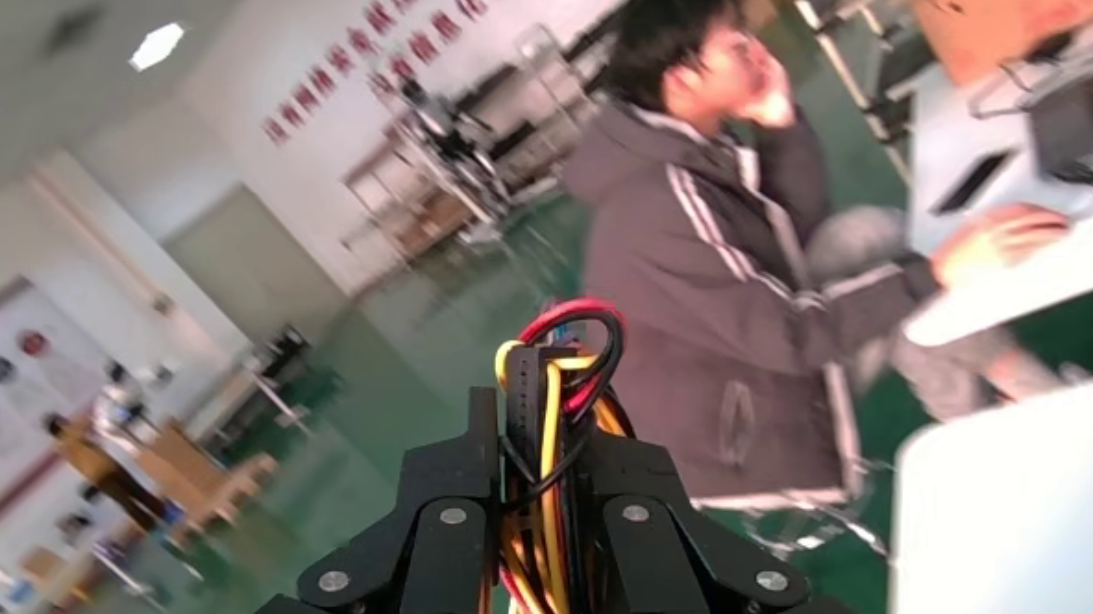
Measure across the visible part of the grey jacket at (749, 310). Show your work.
Actual size ≈ 71.2 cm
Endpoints: (589, 126), (855, 432)
Apparent size = √((855 − 589)² + (432 − 126)²) = 405 px
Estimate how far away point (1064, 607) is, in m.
0.678
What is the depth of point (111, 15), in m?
6.172
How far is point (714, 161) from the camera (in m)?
1.296
